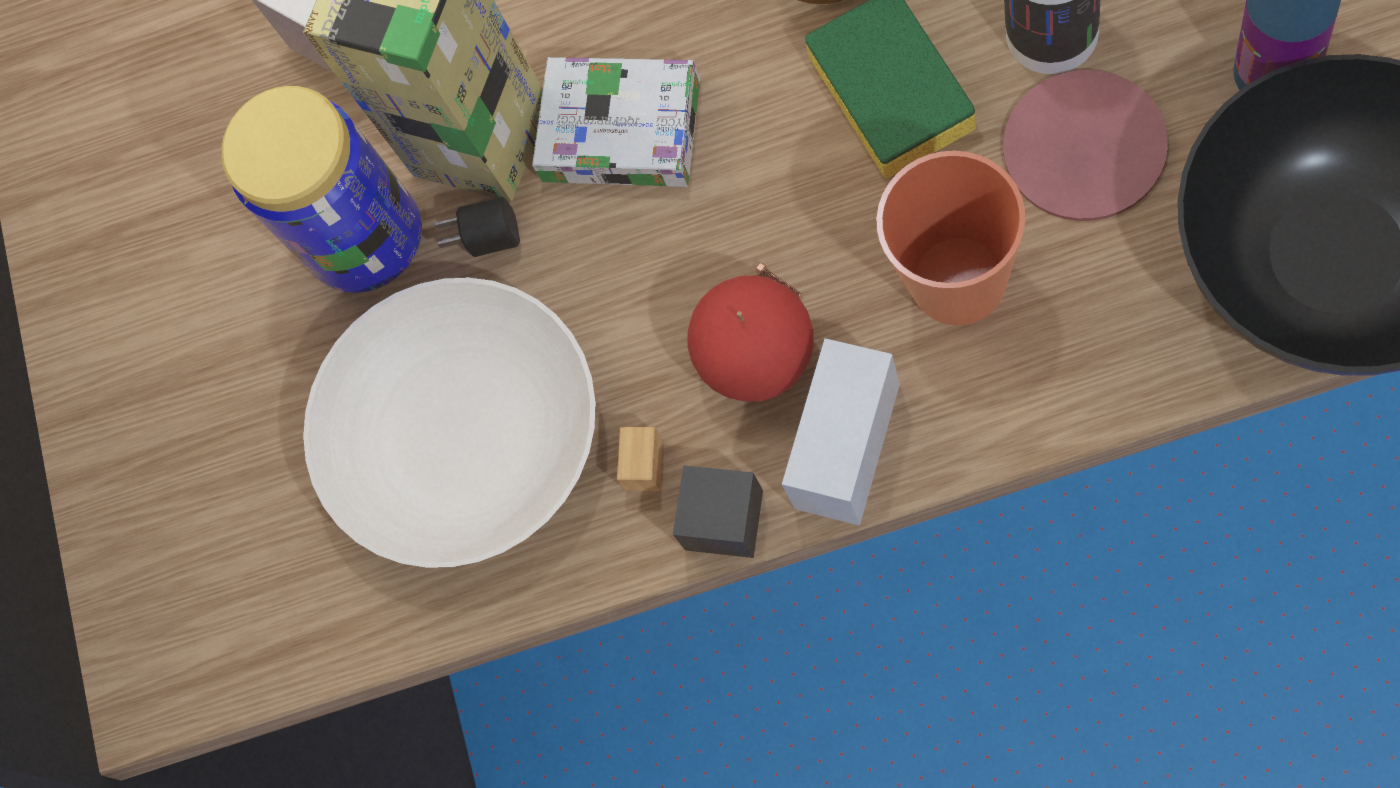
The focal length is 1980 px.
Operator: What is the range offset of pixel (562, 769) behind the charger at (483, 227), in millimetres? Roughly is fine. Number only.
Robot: 817
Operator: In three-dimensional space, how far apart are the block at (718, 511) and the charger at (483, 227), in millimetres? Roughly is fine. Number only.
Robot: 230
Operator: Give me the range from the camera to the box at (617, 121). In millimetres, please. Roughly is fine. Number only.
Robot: 1187
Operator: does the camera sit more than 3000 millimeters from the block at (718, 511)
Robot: no
